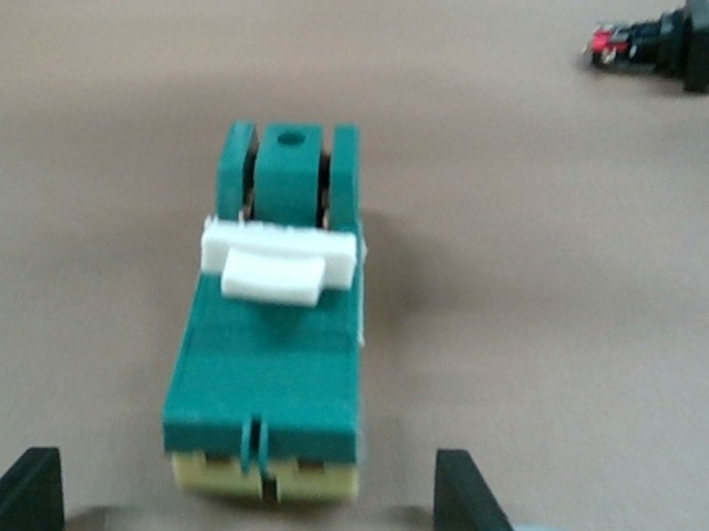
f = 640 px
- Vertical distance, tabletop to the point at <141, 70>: 0 millimetres
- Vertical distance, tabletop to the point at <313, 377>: 30 millimetres
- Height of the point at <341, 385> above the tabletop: 30 millimetres
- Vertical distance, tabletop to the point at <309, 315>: 30 millimetres
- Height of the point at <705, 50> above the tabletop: 21 millimetres
